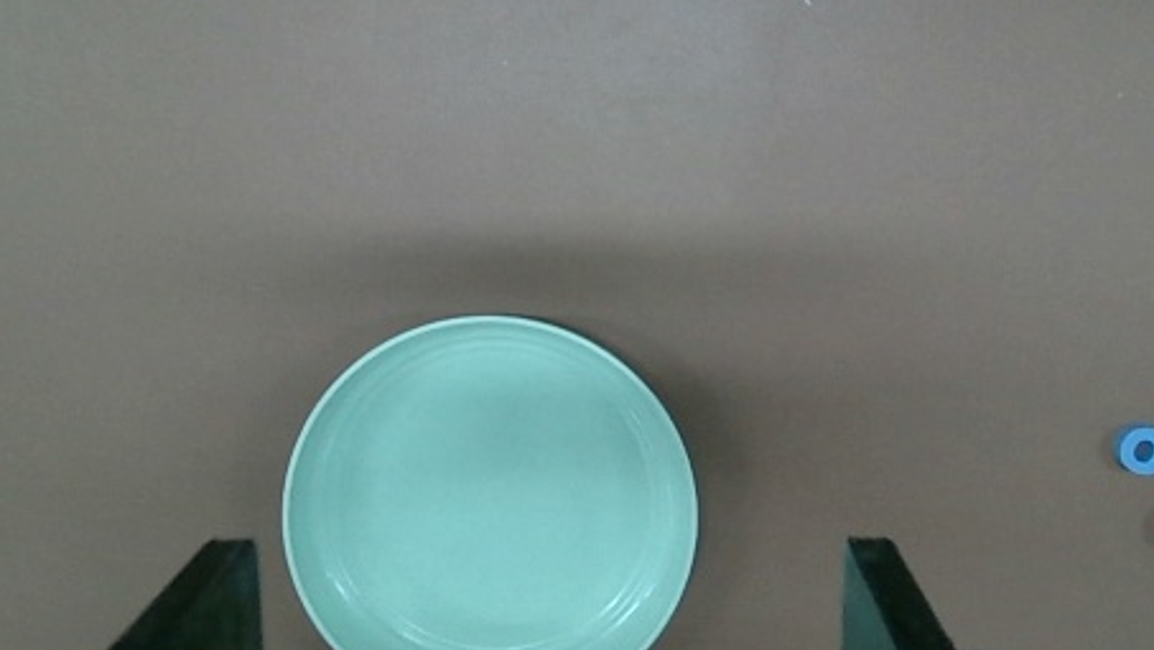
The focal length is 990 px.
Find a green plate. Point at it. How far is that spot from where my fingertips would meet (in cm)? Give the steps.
Where the fingertips would meet: at (554, 560), depth ≈ 16.4 cm
Green plate: at (492, 508), depth ≈ 49.2 cm
Ahead = object depth − fingertip depth = 49.2 − 16.4 = 32.8 cm
Right of the fingertips ≈ -5.1 cm
Down from the fingertips ≈ 9.8 cm
Total distance = √(ahead² + right² + down²) = √(32.8² + (-5.1)² + 9.8²) = 34.6 cm
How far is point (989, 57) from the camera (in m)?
0.487
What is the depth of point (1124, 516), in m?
0.500
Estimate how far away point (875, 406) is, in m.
0.496
